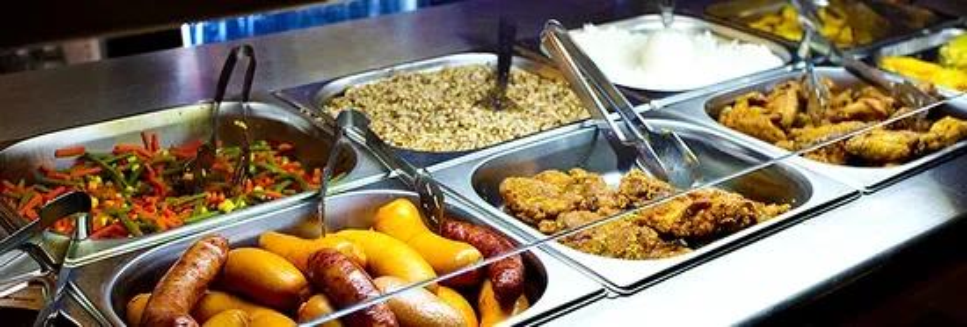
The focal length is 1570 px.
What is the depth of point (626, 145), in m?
1.392
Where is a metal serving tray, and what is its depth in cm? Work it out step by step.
Position in the image: (603, 162)
Endpoints: (435, 173), (857, 194)
Size in pixels = sqrt((857 - 435)^2 + (194 - 173)^2) = 423 px
Real size: about 36.7 cm
Distance = focal length * real size / size in pixels = 1570 * 36.7 / 423 = 136.2 cm
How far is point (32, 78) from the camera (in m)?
1.474
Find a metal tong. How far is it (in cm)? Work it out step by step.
Position in the image: (635, 127)
Endpoints: (542, 34), (688, 187)
Size in pixels = sqrt((688 - 542)^2 + (187 - 34)^2) = 211 px
Real size: about 18.5 cm
Distance = focal length * real size / size in pixels = 1570 * 18.5 / 211 = 137.7 cm
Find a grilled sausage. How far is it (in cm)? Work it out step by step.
Position in the image: (491, 248)
Endpoints: (456, 220), (523, 292)
Size in pixels = sqrt((523 - 456)^2 + (292 - 220)^2) = 98 px
Real size: about 6.9 cm
Distance = focal length * real size / size in pixels = 1570 * 6.9 / 98 = 110.5 cm
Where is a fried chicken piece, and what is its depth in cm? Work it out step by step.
Position in the image: (705, 213)
Endpoints: (635, 218), (781, 210)
Size in pixels = sqrt((781 - 635)^2 + (218 - 210)^2) = 146 px
Real size: about 11.3 cm
Distance = focal length * real size / size in pixels = 1570 * 11.3 / 146 = 121.5 cm
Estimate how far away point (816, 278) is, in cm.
115.8
